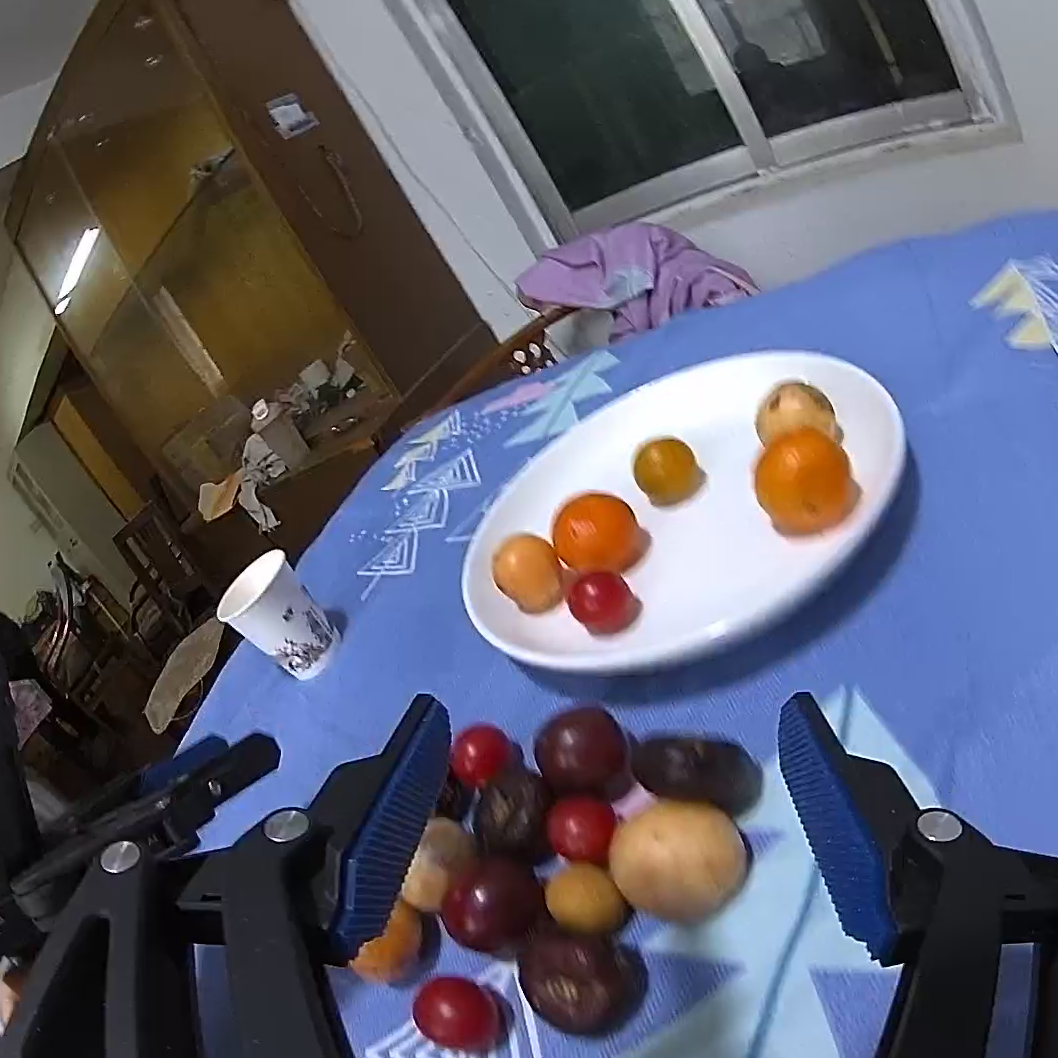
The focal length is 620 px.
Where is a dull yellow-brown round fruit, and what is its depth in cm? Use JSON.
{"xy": [676, 860], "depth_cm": 17.8}
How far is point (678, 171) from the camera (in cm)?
127.1
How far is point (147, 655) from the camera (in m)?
1.79
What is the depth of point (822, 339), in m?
0.44
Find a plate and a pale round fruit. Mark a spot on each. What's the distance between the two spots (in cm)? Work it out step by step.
Plate: pixel (715, 575), depth ≈ 30.3 cm
Pale round fruit: pixel (526, 571), depth ≈ 32.1 cm
Difference across the image ≈ 9.6 cm
Depth difference = 32.1 - 30.3 = 1.8 cm
Total distance = √(difference across the image² + depth difference²) = √(9.6² + 1.8²) = 9.8 cm
